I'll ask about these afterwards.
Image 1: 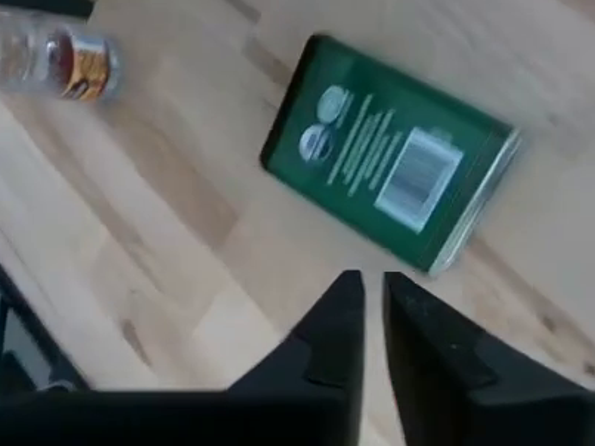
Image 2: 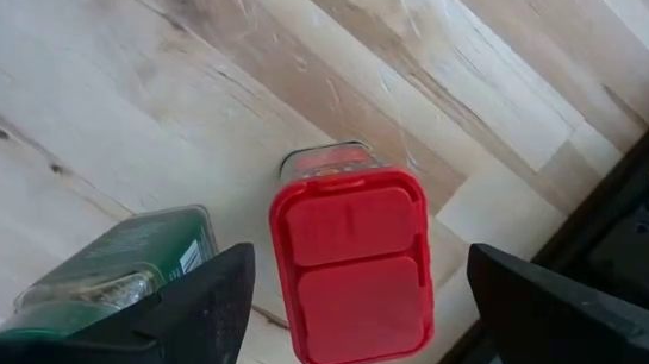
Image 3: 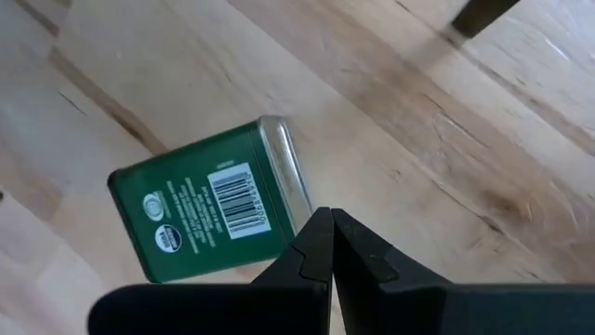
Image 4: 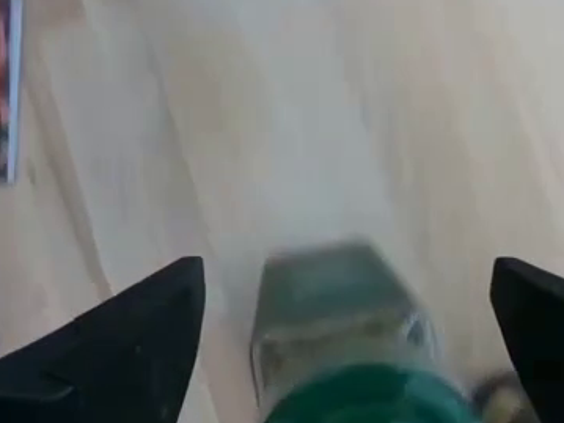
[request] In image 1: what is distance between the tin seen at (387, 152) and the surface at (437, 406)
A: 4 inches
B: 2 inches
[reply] A
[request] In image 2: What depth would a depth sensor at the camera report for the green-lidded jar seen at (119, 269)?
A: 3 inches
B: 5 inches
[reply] B
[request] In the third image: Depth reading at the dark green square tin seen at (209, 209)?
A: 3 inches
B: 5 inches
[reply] B
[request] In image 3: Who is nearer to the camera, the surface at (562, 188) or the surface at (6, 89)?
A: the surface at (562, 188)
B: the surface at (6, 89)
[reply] A
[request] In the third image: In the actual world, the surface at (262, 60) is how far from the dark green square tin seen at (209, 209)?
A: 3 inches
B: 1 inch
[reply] A
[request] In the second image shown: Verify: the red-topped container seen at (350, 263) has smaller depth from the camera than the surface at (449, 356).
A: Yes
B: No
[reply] A
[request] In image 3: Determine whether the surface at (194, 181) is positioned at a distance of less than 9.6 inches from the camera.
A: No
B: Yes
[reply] B
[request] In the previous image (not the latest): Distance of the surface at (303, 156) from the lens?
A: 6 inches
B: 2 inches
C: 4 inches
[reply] A
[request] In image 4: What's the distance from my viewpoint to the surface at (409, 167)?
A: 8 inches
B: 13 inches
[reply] A
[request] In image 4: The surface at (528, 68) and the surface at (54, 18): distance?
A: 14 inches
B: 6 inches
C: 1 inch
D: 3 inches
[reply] A
